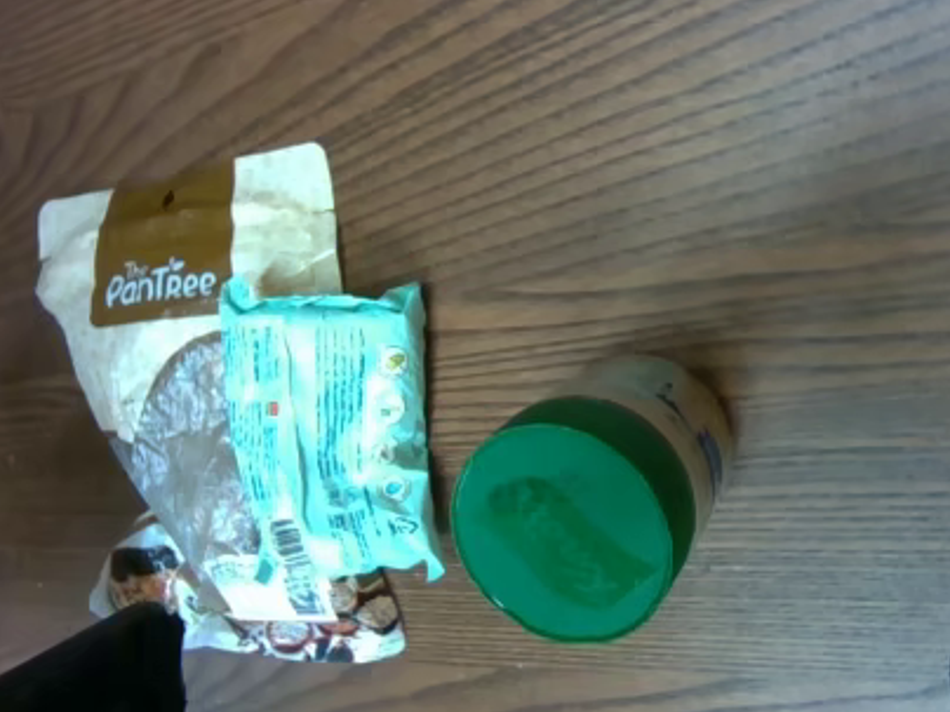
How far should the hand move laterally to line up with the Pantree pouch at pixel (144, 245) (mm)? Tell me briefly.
About 190 mm left.

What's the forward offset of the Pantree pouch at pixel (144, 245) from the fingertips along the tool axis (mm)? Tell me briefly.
Close to 239 mm.

